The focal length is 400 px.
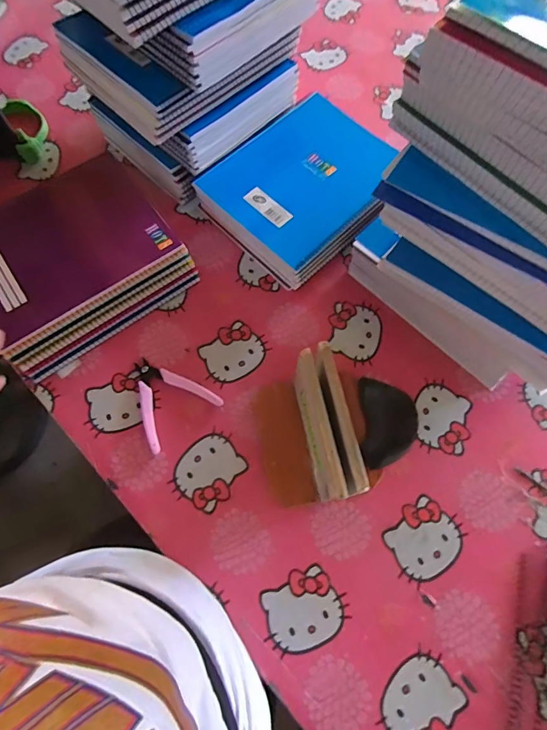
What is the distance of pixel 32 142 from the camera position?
63.0 cm

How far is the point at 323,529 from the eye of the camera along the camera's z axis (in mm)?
465

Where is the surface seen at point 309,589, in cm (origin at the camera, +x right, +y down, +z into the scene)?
(4.0, 24.3, 44.7)

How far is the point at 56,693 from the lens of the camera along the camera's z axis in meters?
0.212

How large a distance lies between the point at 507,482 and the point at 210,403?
1.218ft

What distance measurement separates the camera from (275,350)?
53.6cm

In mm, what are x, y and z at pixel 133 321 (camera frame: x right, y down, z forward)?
(-189, -60, 552)

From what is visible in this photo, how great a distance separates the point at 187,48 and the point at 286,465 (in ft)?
1.527

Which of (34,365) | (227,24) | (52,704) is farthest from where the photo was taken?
(34,365)

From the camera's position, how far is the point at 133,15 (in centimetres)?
38.4

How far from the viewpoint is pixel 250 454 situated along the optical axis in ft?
1.611

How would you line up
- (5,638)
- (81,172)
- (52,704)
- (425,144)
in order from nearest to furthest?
(52,704) < (5,638) < (425,144) < (81,172)

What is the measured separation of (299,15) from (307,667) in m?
0.749

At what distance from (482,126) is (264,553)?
45.0cm

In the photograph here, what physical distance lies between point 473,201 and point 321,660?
47.5cm

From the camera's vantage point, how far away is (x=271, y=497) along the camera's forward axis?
18.74 inches

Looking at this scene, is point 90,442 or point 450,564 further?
point 90,442

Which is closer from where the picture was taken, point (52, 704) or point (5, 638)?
point (52, 704)

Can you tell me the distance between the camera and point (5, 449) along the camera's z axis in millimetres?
1371

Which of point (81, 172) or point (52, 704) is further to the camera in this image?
point (81, 172)

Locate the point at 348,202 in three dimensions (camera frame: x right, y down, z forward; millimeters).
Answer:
(132, -285, 697)

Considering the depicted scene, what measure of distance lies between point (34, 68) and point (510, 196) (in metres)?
0.852

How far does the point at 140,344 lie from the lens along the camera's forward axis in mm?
542
